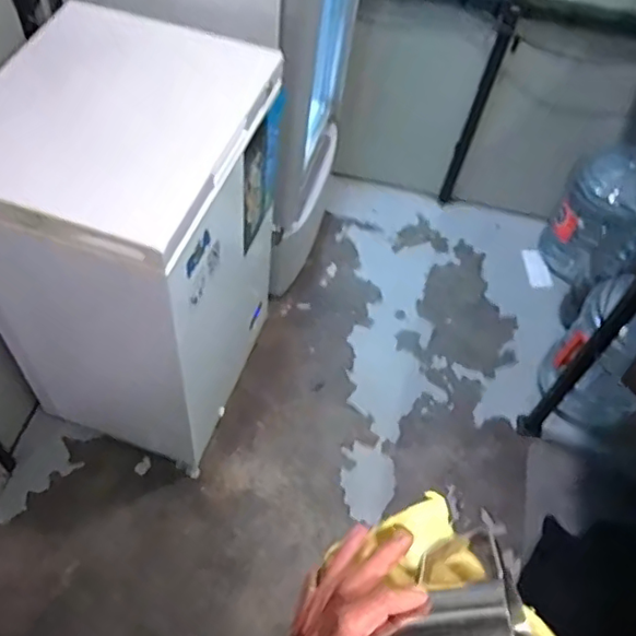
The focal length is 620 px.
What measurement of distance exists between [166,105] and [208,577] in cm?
112.2

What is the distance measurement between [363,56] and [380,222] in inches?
21.65

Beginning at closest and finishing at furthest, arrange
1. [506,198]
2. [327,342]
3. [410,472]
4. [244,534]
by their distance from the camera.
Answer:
[244,534]
[410,472]
[327,342]
[506,198]

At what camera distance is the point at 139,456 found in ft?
5.458

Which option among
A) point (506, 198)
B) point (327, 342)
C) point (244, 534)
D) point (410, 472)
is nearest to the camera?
point (244, 534)

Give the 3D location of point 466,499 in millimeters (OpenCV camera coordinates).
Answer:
(406, 505, 1695)

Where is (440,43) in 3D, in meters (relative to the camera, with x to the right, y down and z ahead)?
(0.349, -0.789, 1.950)

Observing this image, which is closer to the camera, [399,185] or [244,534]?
[244,534]

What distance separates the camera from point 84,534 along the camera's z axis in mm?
1505

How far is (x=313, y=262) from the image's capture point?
2.152 meters

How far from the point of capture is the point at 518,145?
2.175 meters

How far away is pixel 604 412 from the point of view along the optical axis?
5.667 ft

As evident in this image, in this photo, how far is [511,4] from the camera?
5.934 feet

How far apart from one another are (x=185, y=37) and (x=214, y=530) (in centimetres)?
115.3

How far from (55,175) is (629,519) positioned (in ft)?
5.128

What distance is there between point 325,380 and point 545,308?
799mm

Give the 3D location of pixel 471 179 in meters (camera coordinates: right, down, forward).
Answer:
(0.532, -0.474, 2.309)

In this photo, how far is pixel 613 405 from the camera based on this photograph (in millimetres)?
1733

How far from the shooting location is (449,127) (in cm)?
217.4

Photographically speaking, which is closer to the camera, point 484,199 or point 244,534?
point 244,534

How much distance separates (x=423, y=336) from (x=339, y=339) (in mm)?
270

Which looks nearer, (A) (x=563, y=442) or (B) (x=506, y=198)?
(A) (x=563, y=442)

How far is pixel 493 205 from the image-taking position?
2380 mm
